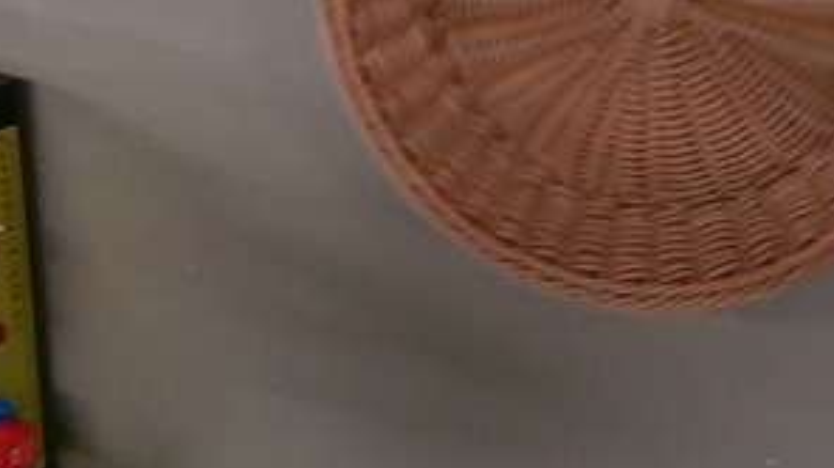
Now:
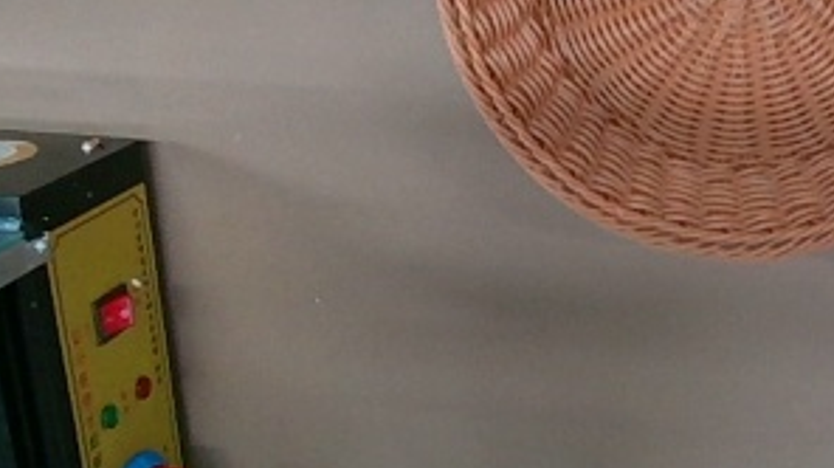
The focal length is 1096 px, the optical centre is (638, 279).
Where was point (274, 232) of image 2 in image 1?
[150, 193]
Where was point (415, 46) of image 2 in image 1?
[306, 26]
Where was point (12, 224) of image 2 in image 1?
out of view
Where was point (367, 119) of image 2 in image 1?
[252, 94]
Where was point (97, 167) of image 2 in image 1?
out of view
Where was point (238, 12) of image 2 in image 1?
out of view
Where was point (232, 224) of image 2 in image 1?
[108, 178]
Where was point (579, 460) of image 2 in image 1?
out of view
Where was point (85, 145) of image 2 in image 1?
out of view
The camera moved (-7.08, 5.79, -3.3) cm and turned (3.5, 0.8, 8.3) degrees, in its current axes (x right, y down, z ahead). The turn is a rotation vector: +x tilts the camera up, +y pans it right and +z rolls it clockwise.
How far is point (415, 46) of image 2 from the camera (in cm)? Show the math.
Match in image 1: (306, 26)
Lens distortion: small
Without the rotation = (306, 26) rotated by (-3.5, -0.8, -8.3) degrees = (265, 145)
Parallax in x = 265 - 415 = -150 px
Pixels from centre = 265 - 638 = -373 px
Depth = (focal length * move right - pixels from centre * move ahead) / parallax = (1096 * (-7.08) - (-373) * (-3.3)) / (-150) = (-7759.68 - 1230.9) / (-150) = -8990.58 / (-150) = 59.9 cm
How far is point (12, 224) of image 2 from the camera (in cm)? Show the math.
Match in image 1: out of view, so can't triangulate
Depth by eye: about 51.7 cm
